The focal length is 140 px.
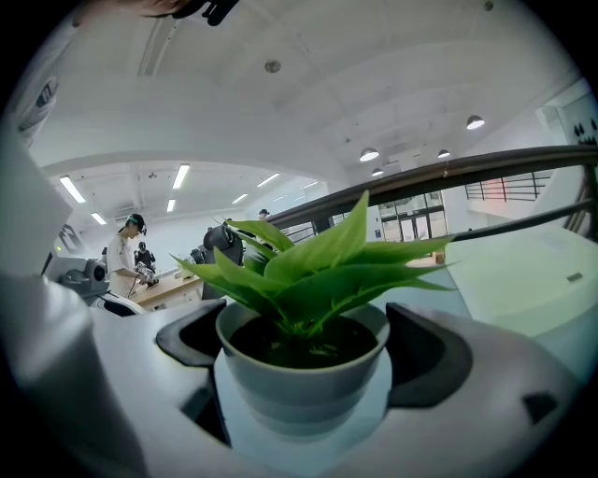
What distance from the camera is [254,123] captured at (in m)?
2.191

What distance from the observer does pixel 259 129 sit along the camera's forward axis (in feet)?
7.510

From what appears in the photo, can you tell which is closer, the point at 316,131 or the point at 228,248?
the point at 228,248

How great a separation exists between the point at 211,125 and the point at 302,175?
2497mm

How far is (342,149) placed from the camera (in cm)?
468.3

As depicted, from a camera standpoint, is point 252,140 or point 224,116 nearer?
point 224,116

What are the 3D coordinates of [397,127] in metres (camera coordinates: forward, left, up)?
(3.488, -3.195, 3.648)

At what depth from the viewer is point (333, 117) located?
3.078m

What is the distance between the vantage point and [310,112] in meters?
2.832

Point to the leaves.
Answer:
(321, 267)

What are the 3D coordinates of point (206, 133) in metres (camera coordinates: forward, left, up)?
(1.523, 1.375, 1.463)

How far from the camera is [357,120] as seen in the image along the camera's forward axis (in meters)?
3.262

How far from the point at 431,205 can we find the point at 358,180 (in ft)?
12.581

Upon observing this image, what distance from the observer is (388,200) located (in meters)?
0.415

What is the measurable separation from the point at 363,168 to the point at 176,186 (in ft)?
23.282

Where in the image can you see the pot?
[301,378]

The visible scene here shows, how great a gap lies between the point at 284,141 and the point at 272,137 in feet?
1.234

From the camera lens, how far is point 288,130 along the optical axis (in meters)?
2.952

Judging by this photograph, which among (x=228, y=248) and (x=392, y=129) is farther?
(x=392, y=129)
